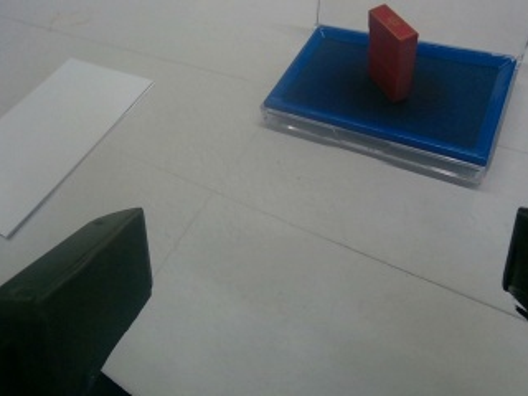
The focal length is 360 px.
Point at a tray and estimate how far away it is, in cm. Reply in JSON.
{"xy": [472, 137], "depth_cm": 19.1}
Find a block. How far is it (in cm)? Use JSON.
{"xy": [391, 51], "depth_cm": 18.9}
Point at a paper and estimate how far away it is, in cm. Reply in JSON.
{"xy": [38, 141], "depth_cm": 26.8}
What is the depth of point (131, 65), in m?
0.299
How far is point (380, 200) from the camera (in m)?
0.197
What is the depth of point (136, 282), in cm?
8.2
